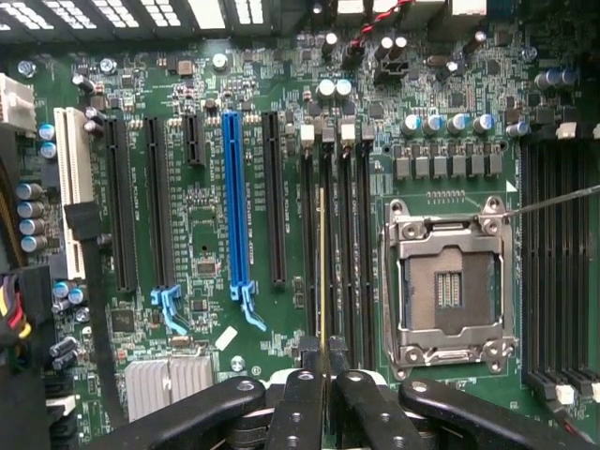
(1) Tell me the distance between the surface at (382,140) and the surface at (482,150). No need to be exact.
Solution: About 2 inches
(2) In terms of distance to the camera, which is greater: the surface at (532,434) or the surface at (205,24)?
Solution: The surface at (205,24)
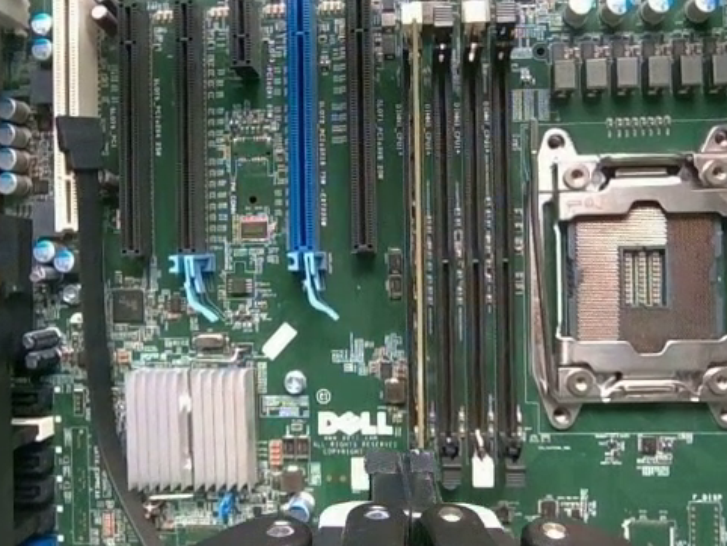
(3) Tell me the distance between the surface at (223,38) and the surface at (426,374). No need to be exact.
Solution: About 6 inches
